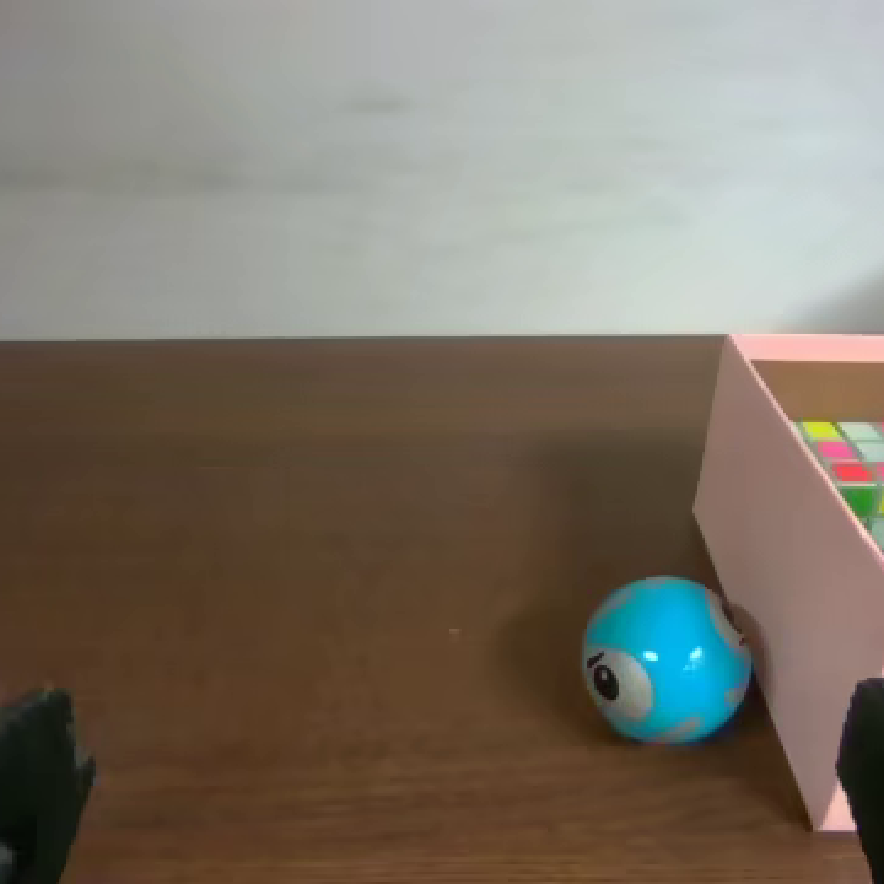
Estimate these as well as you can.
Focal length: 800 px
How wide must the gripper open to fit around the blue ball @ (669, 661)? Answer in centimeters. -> 6 cm
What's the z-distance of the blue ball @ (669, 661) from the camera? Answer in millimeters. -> 264 mm
